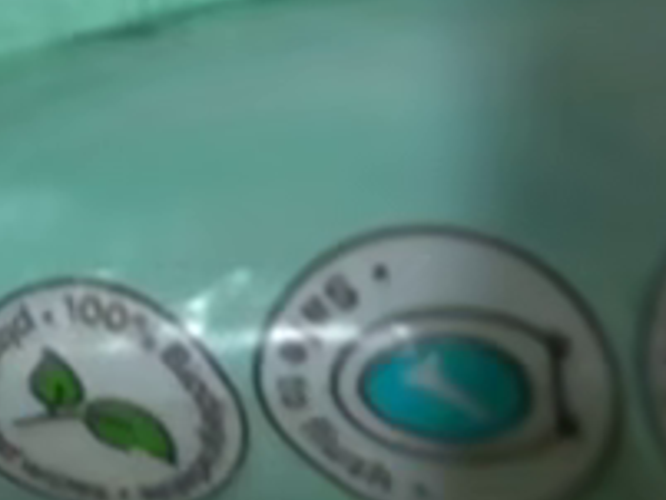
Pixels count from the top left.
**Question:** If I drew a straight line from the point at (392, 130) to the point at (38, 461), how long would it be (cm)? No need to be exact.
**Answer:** 3 cm.

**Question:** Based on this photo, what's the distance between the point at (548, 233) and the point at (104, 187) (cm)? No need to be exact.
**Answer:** 3 cm.

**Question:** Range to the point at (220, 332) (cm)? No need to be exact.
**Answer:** 7 cm.

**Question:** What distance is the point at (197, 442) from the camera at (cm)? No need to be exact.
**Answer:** 7 cm.

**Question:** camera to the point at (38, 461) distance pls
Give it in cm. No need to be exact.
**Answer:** 7 cm.

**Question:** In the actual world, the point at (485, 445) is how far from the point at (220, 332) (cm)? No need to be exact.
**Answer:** 2 cm.

